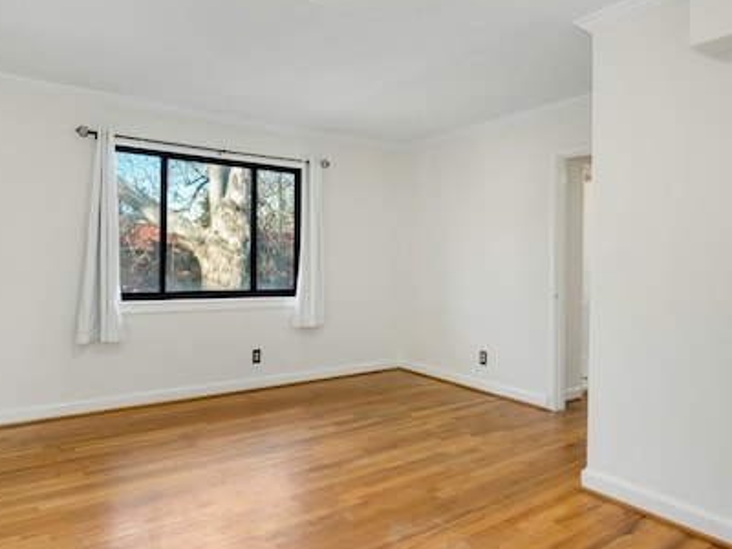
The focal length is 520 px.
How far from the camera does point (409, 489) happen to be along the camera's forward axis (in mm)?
2767

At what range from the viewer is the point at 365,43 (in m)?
2.91

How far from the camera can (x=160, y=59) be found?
3.04 m

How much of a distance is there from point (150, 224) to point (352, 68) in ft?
6.55

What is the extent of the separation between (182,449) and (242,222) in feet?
6.76

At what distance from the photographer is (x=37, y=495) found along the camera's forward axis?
2511 mm

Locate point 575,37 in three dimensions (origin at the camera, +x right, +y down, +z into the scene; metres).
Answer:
(1.13, -1.29, 2.89)

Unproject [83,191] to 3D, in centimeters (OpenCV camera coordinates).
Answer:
(-209, -62, 366)

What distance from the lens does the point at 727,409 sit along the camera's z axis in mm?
2348

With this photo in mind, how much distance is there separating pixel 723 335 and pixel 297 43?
2509 millimetres

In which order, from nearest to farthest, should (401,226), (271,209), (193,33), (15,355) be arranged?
1. (193,33)
2. (15,355)
3. (271,209)
4. (401,226)

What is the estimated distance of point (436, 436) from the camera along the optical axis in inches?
141

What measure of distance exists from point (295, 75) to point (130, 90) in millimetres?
1261

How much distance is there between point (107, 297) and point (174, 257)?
655 mm

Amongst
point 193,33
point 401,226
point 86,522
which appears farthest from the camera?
point 401,226

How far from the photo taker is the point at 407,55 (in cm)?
310

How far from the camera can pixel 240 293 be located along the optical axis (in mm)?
4554

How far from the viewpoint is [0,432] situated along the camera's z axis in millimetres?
3291

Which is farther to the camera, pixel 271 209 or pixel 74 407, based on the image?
pixel 271 209

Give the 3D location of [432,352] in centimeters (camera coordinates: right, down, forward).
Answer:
(64, 77, 533)

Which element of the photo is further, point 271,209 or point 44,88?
point 271,209

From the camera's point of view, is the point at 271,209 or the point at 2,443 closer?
the point at 2,443

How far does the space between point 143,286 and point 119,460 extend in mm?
1475
